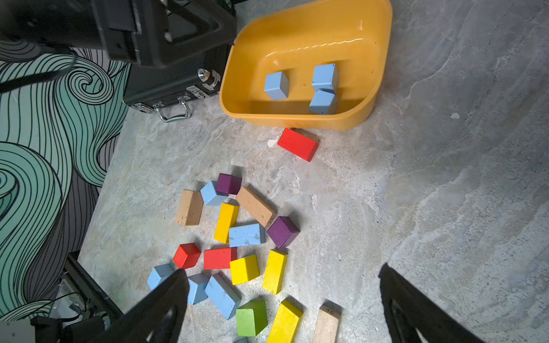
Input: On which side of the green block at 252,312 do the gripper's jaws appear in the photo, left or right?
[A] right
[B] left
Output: [A] right
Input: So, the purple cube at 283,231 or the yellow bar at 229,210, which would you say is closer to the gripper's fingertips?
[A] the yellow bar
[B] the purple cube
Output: [B] the purple cube
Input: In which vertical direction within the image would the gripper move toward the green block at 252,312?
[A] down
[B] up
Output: [A] down
